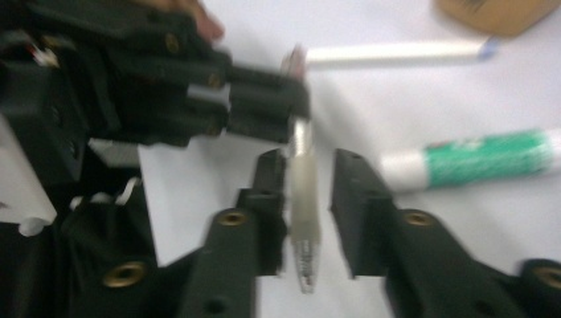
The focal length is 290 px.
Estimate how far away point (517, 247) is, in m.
0.149
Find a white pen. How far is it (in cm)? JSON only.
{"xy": [302, 170], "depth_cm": 9.2}
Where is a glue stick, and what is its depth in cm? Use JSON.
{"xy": [458, 162], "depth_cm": 15.5}
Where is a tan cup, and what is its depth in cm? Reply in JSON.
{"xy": [499, 16], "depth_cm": 19.5}
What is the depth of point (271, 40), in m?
0.294
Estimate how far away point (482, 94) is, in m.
0.195
